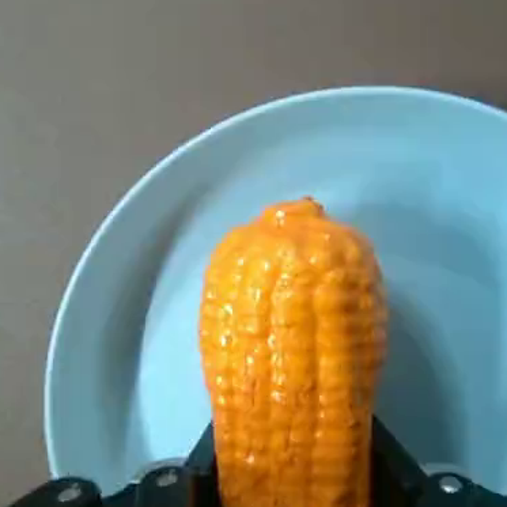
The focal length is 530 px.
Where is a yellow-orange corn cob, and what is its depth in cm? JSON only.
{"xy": [292, 307], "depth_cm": 11.2}
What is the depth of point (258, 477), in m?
0.115
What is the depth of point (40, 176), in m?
0.160
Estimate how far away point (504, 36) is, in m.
0.151
